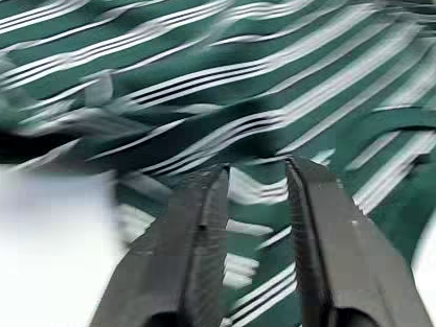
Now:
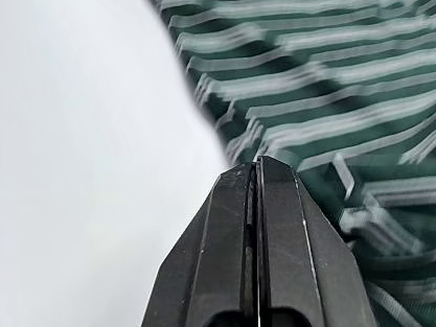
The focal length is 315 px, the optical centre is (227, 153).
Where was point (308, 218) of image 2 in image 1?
on the gripper
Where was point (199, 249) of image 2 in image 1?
on the gripper
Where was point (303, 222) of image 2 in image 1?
on the gripper
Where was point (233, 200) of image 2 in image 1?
on the gripper
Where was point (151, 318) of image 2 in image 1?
on the gripper
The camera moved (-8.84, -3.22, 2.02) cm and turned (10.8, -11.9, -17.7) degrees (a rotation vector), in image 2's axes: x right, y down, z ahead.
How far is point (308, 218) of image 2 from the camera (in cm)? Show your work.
Match in image 1: it moves with the camera, so can't triangulate
Estimated depth ≈ 6.7 cm
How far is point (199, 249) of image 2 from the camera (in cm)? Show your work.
Match in image 1: it moves with the camera, so can't triangulate
Estimated depth ≈ 6.3 cm
